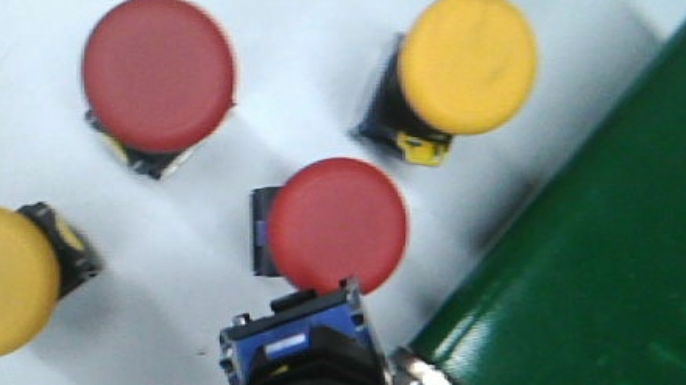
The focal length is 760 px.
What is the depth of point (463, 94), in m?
0.21
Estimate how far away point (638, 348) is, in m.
0.22
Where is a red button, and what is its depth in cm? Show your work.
Position in the image: (159, 60)
Opposite edges: (83, 74), (234, 74)
Size in the image = 234 − 83 = 151 px
Real size ≈ 3.7 cm
Depth = focal length × real size / size in the image = 760 × 3.7 / 151 = 18.6 cm
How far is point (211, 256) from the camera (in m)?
0.27
